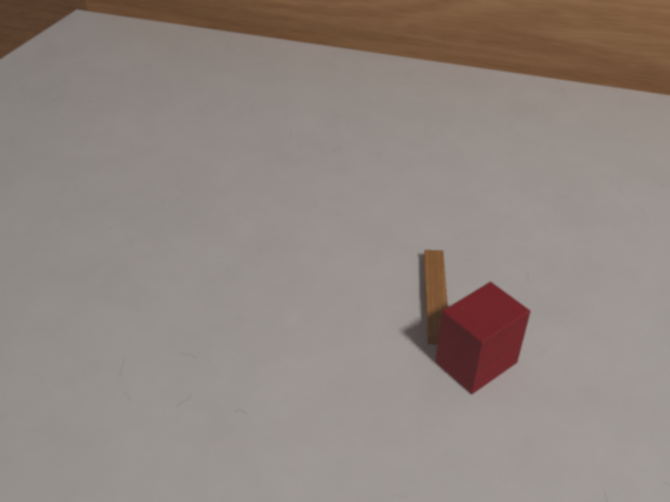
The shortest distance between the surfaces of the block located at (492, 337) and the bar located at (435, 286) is 0.3 inches.
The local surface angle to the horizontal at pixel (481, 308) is 0°.
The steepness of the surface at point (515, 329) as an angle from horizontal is 90°.
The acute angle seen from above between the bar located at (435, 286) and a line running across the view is 86°.
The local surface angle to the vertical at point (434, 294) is 90°.
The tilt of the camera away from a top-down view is 49°.
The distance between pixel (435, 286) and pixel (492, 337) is 4.7 inches.
